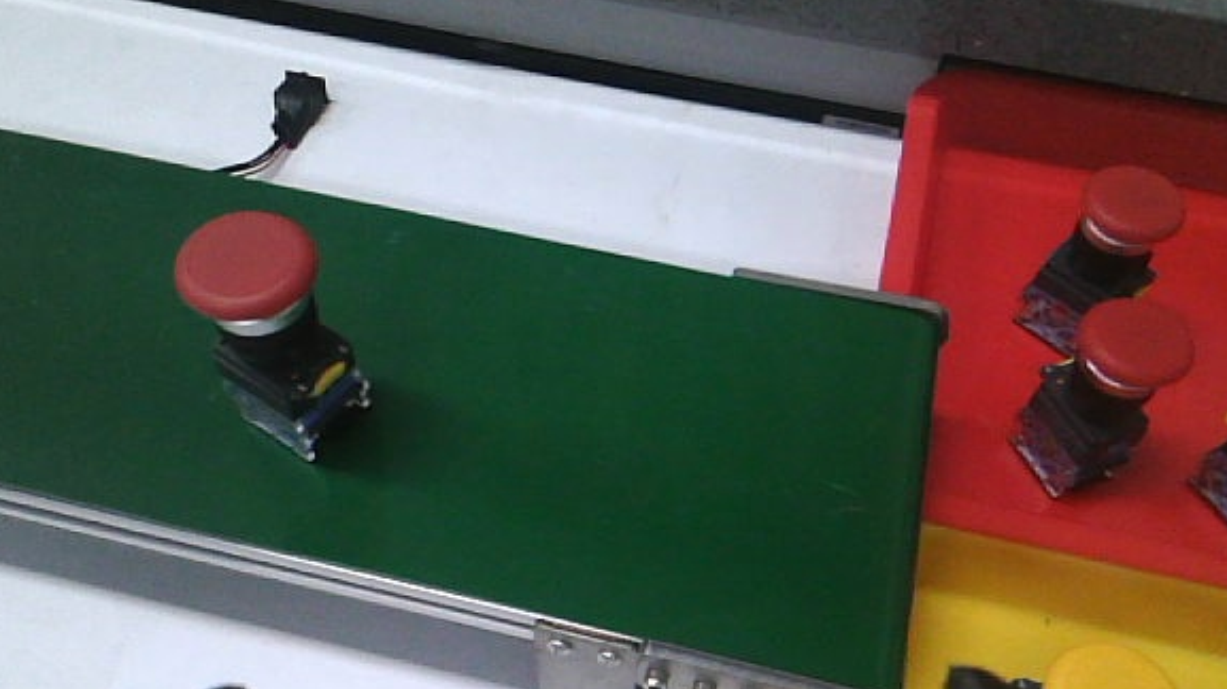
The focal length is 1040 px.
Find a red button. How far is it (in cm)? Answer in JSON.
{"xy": [249, 262], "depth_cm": 29.7}
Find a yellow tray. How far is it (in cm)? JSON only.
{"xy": [1002, 607], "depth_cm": 38.6}
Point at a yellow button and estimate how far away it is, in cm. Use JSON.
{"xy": [1104, 687], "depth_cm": 29.3}
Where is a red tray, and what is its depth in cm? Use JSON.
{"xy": [1002, 145], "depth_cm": 50.5}
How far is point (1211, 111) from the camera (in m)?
0.47
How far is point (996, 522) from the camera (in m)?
0.37
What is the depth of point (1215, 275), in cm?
47.1
